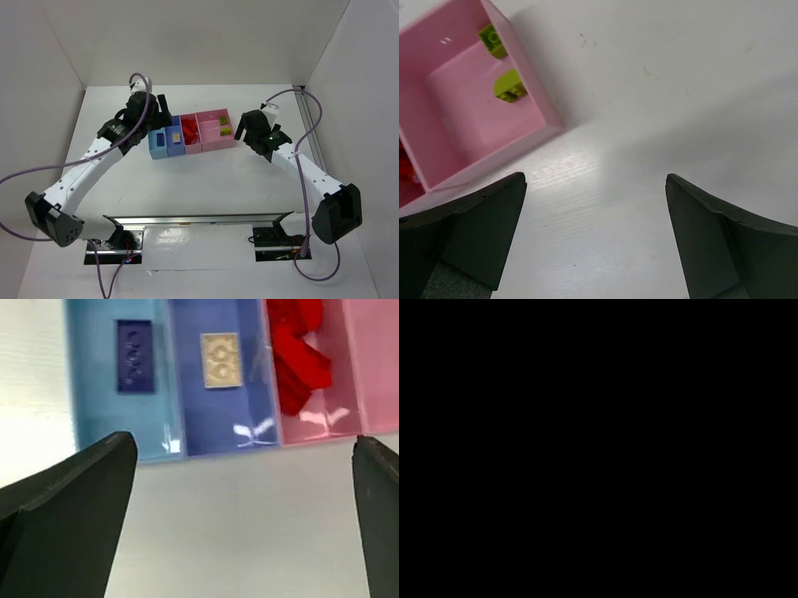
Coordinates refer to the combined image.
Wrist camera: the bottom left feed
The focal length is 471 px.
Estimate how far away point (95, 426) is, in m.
0.39
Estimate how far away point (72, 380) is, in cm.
33.3
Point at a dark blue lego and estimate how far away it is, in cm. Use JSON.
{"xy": [133, 356], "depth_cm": 39.5}
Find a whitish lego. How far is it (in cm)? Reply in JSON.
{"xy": [221, 360], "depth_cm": 41.6}
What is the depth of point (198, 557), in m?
0.40
